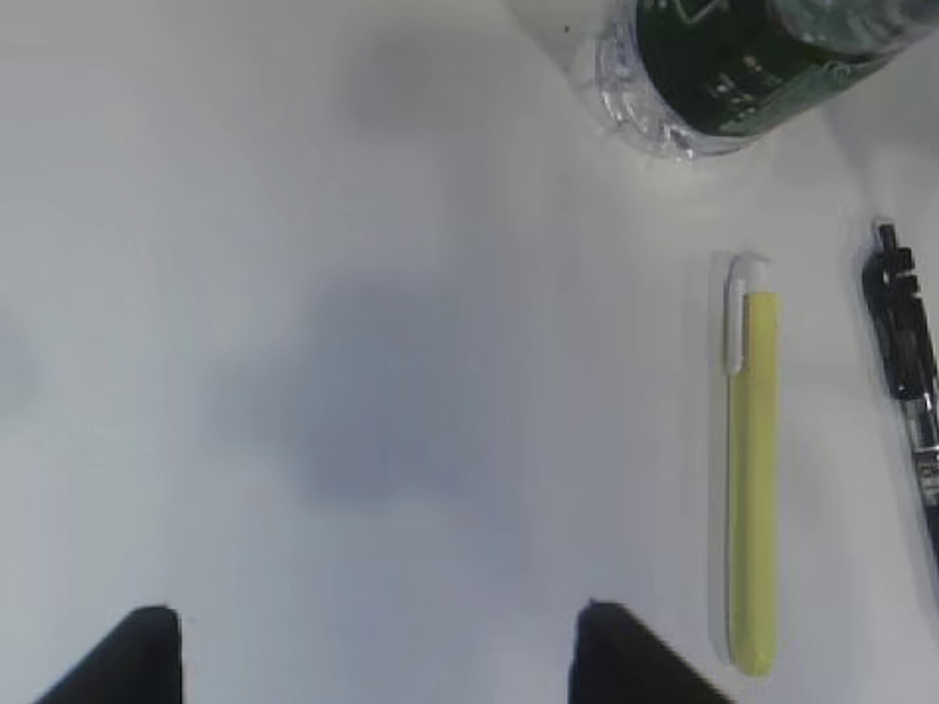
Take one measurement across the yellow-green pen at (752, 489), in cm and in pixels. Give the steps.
Physical span ≈ 13.2 cm
Endpoints: (752, 256), (752, 675)
Span in the image = 675 - 256 = 419 px
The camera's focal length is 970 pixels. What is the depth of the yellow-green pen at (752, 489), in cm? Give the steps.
Distance = focal length × physical span / span in the image = 970 × 13.2 / 419 = 30.6 cm
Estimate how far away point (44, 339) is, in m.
0.261
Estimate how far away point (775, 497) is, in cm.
29.9
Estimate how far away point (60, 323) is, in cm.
26.2
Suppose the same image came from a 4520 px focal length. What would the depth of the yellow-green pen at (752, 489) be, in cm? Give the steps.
Distance = focal length × physical span / span in the image = 4520 × 13.2 / 419 = 142.4 cm
